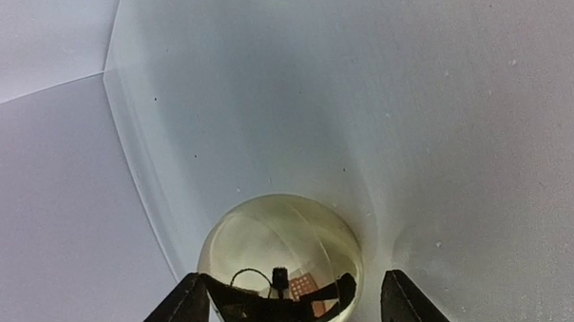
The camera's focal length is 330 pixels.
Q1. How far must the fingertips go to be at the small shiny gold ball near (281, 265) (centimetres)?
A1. about 1.3 cm

